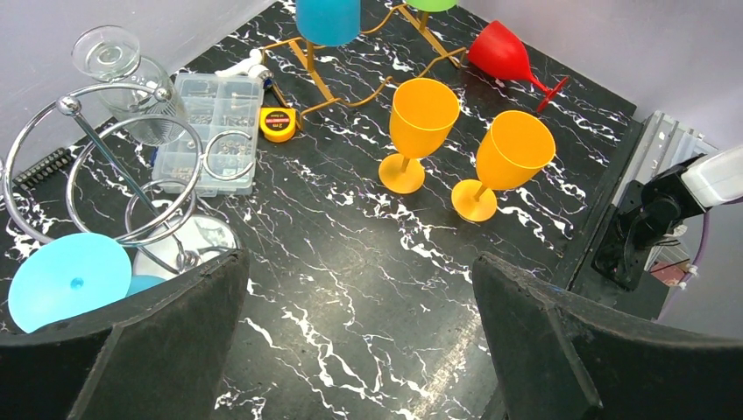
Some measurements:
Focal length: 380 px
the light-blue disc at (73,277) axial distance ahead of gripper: 5.1 centimetres
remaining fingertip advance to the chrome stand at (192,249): 20.4 centimetres
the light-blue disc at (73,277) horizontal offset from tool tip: Left by 20.2 centimetres
